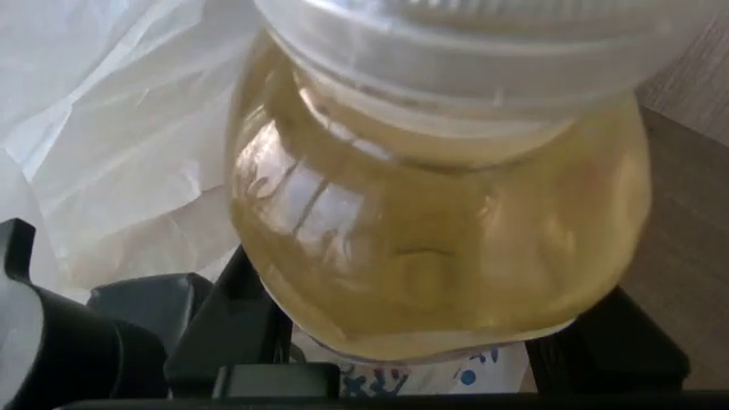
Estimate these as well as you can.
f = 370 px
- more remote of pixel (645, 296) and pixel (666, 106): pixel (666, 106)
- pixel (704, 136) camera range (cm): 19.6
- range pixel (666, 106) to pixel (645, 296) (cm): 11.1
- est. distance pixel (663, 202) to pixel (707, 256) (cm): 3.3
